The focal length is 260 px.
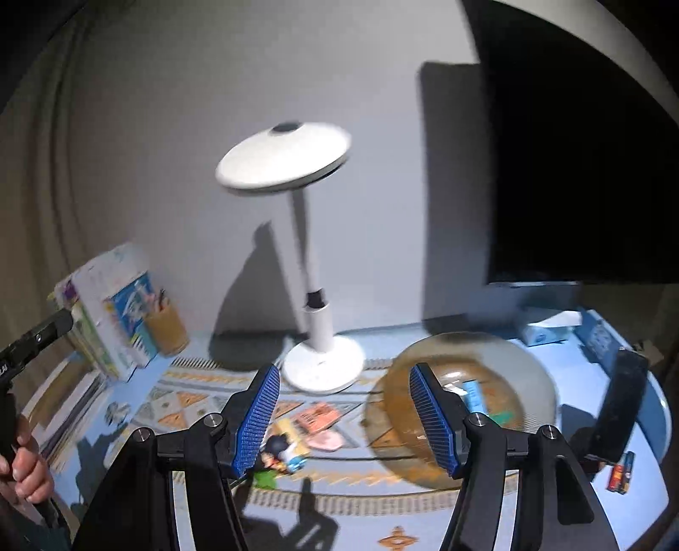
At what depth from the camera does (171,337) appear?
550 millimetres

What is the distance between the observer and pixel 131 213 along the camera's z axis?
0.471 metres

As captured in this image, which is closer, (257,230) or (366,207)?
(366,207)

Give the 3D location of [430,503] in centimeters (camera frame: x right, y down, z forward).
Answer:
(11.0, 25.2, 24.0)

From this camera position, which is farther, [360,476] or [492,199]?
[492,199]

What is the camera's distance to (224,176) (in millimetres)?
241

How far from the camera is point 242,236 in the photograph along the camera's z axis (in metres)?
0.491

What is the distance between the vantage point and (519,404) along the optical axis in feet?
1.105

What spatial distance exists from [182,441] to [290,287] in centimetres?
48.3

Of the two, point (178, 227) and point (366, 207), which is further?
point (178, 227)

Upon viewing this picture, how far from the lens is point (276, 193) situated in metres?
0.233

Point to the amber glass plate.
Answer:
[526, 373]

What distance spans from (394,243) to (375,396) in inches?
10.93

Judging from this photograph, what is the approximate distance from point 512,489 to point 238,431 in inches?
14.23

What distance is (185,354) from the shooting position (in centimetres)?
56.1

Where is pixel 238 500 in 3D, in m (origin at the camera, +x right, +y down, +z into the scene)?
(-0.141, 0.272, 0.259)

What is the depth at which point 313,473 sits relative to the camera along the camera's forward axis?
0.301m

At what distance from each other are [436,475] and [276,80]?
0.677m
